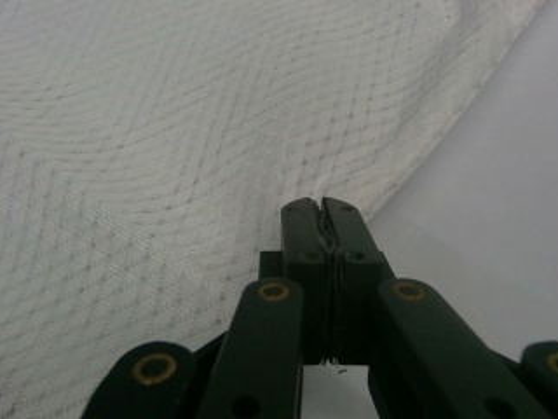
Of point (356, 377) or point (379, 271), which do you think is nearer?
point (379, 271)

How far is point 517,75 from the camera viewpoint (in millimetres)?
145

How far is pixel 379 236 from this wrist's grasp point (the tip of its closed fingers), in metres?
0.026

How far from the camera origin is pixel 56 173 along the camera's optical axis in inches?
4.77

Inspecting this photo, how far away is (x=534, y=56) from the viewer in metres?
0.147

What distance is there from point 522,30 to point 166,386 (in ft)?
0.584

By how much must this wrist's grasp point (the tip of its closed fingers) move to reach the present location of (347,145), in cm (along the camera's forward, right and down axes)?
(0.5, 1.1, -2.6)

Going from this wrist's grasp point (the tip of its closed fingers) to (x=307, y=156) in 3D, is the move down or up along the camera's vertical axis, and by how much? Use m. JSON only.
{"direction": "up", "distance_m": 0.023}

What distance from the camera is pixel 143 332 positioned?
0.311 ft

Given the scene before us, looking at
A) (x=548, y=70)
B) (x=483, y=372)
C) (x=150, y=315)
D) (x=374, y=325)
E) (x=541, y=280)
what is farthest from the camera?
(x=548, y=70)

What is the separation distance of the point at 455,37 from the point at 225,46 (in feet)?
0.293

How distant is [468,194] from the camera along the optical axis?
0.424 feet

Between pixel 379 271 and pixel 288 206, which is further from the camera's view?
pixel 288 206

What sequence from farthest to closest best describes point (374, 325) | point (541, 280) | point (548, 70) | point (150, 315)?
point (548, 70), point (541, 280), point (150, 315), point (374, 325)

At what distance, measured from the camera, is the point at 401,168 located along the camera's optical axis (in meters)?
0.115

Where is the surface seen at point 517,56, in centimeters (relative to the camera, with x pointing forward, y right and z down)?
(14.6, 9.3, -6.0)

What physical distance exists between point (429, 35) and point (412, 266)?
8.9 centimetres

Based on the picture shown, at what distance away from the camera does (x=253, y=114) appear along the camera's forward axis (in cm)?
13.1

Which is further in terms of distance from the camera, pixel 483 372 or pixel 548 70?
pixel 548 70

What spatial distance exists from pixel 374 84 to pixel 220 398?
0.113 meters

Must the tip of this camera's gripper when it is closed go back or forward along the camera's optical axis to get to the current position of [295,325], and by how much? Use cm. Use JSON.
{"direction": "back", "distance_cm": 5.0}

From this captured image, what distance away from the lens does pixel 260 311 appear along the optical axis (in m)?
0.065

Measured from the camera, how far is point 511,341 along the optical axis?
0.114 meters

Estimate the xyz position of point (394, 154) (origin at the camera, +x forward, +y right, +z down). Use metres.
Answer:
(0.115, 0.035, -0.017)

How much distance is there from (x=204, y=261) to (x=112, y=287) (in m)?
0.025

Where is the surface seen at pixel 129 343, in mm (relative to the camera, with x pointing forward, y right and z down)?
(94, -37, 33)

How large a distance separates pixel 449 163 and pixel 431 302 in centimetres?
8.2
